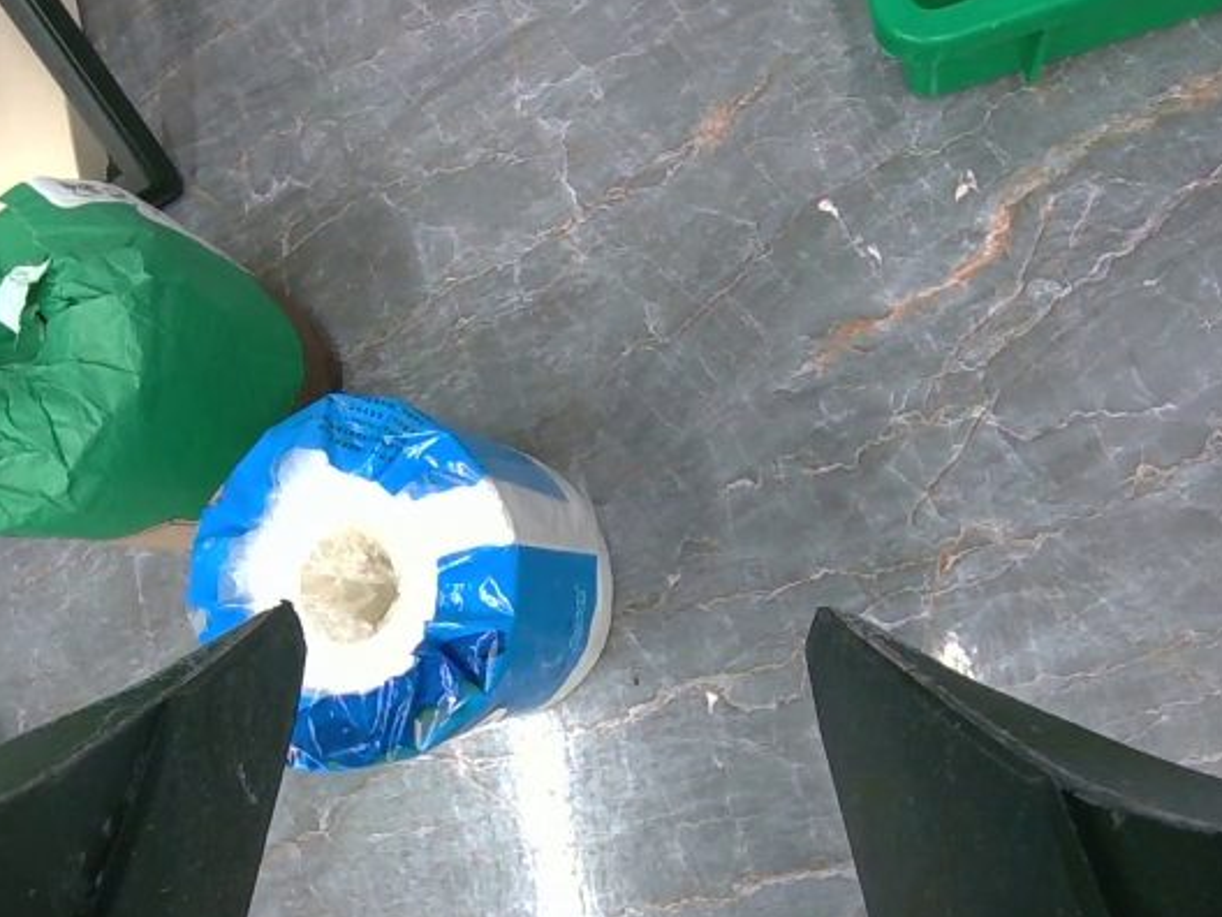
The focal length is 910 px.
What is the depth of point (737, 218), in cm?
34.7
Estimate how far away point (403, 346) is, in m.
0.386
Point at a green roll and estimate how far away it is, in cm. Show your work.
Position in the image: (102, 362)
Edge pixels: (36, 533), (170, 220)
Size in the image = √((170 - 36)² + (533 - 220)²) = 340 px
Real size ≈ 11.5 cm
Distance = focal length × real size / size in the image = 910 × 11.5 / 340 = 30.8 cm
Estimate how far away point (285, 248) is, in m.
0.411
